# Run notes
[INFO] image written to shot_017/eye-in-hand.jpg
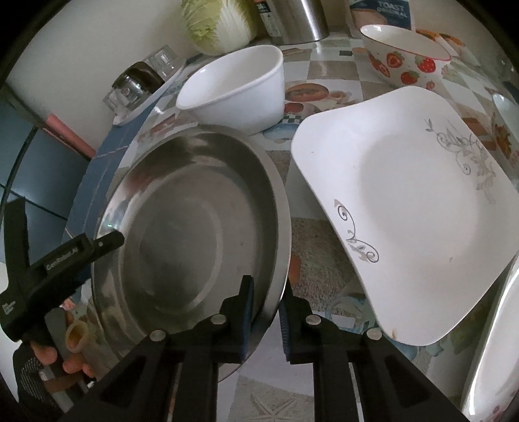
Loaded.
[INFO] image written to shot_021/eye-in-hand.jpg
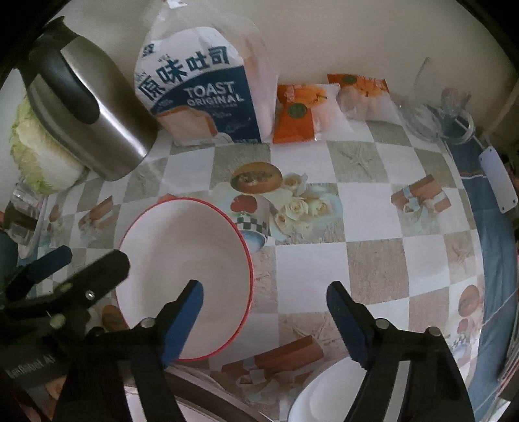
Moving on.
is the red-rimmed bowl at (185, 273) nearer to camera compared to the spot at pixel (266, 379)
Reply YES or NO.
NO
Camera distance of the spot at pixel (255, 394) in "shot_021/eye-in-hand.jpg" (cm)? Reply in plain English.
About 14.2 cm from the camera.
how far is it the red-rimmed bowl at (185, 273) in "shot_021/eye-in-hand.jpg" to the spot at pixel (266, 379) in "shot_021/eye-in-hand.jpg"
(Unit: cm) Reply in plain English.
Close to 13.0 cm.
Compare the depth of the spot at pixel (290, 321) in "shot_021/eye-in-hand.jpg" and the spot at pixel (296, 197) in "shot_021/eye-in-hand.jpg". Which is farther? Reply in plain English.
Looks like the spot at pixel (296, 197) in "shot_021/eye-in-hand.jpg".
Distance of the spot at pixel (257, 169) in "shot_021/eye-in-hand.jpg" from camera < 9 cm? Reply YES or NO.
NO
